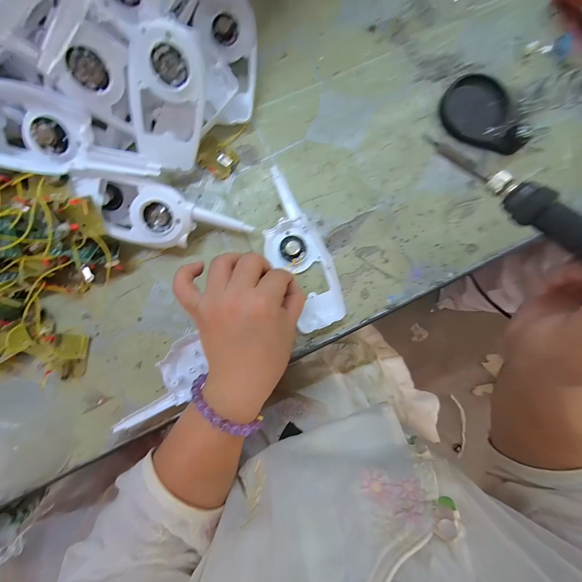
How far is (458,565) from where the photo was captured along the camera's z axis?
0.154 meters

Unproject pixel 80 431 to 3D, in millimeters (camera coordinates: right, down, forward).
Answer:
(-218, 146, 273)

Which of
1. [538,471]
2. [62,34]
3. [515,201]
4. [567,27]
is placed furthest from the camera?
[567,27]

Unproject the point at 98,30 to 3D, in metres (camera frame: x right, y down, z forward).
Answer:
(-0.143, -0.193, 0.195)

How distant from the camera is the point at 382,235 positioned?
0.909 feet

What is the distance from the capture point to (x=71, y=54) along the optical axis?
0.200 metres

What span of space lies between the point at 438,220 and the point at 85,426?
1.397 feet

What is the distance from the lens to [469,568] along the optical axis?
0.499 feet

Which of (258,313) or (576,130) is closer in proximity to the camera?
(258,313)

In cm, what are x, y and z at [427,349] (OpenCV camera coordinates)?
(48.1, 20.8, 93.2)

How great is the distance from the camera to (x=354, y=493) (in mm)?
197

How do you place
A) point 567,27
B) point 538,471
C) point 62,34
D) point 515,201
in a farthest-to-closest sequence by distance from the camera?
point 567,27, point 538,471, point 62,34, point 515,201

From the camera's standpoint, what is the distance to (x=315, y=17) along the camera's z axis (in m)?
0.282

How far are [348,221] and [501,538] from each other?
0.872 ft

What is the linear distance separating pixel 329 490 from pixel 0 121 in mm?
412

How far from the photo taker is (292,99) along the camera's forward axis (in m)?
0.282

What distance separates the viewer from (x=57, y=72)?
0.654 feet

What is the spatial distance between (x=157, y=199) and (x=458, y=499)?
0.343 m

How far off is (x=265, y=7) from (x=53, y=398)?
46.3 centimetres

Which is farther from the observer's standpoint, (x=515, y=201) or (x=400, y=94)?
(x=400, y=94)

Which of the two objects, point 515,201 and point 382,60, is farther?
point 382,60

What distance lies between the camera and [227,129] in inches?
10.96

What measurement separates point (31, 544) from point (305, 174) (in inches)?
21.31
